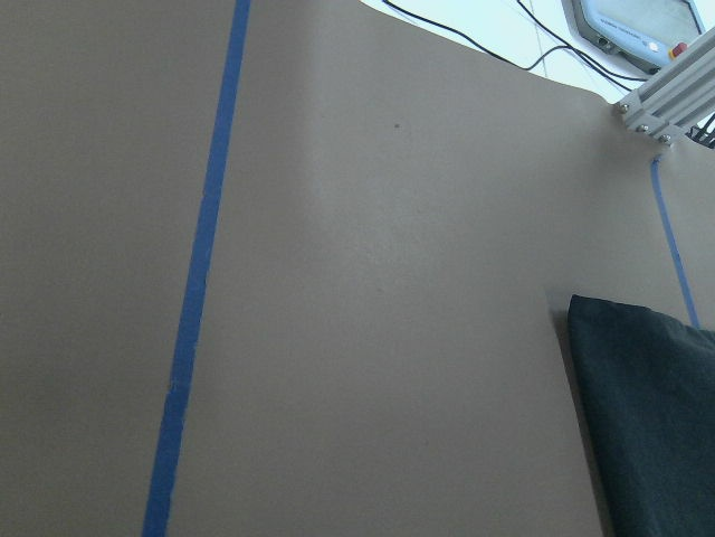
straight-line distance point (504,64) to point (26,75) (millimetres): 374
point (558,495) depth from viewpoint (millimetres): 308
point (10,122) depth estimate (millimetres): 264
camera proximity point (602,271) vs point (504,64): point (602,271)
farthest of point (410,150) and point (26,75): point (410,150)
3D dist point (602,271) to point (31,44) (millimetres): 411
point (31,44) range from camera (millimetres): 287
point (558,495) → point (410,150) length (millimetres): 243
